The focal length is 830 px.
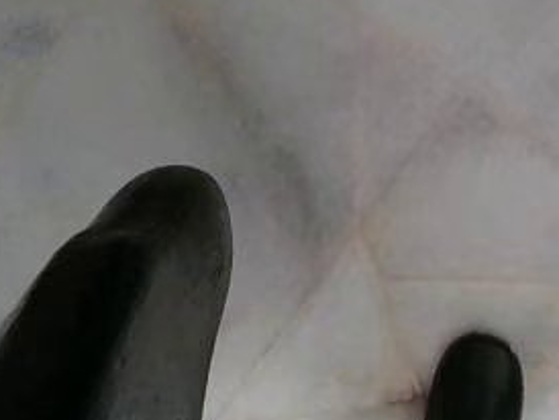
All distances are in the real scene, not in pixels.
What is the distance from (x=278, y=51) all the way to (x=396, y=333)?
0.250 meters

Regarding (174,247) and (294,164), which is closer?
(174,247)

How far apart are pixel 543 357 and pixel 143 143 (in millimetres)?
371

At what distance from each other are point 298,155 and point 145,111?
0.139 m

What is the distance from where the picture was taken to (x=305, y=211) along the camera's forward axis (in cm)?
67.9

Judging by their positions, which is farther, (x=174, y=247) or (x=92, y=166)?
(x=92, y=166)

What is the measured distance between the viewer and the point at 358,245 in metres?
0.668

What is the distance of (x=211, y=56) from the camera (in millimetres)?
705

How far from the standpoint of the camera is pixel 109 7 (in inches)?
28.67

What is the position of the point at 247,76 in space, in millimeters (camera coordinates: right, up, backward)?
(-26, 112, -696)

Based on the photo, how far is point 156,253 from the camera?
0.081 meters

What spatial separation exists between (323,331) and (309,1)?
0.272 m

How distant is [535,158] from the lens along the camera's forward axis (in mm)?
636

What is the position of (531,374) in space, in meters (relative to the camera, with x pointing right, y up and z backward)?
(0.195, -0.128, -0.632)

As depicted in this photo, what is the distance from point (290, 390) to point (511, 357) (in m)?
0.176

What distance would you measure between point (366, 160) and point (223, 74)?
142 mm

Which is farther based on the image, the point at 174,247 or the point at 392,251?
the point at 392,251

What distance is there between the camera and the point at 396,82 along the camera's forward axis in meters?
0.665

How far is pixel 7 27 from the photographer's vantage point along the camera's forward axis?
751 mm

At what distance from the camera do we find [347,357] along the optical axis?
667 millimetres

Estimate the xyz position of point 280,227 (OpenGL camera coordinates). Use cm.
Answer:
(0.2, -1.4, -68.4)
